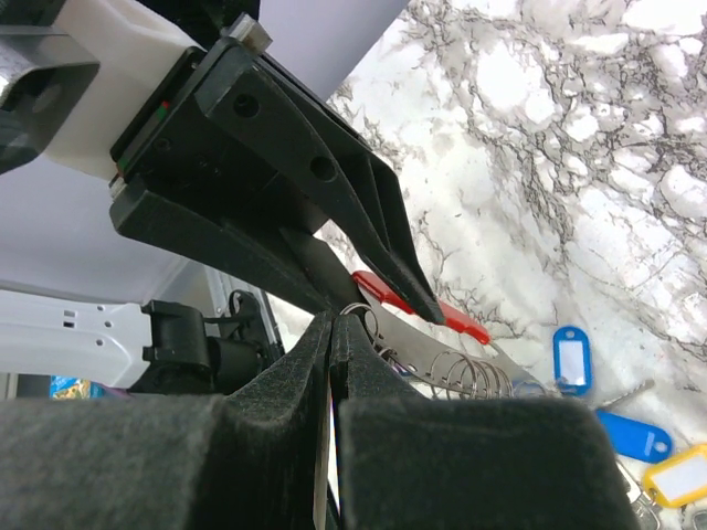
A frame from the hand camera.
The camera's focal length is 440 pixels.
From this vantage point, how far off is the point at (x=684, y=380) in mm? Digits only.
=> 253
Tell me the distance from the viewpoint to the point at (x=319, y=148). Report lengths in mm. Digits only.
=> 145
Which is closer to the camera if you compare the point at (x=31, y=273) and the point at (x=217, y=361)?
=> point at (x=217, y=361)
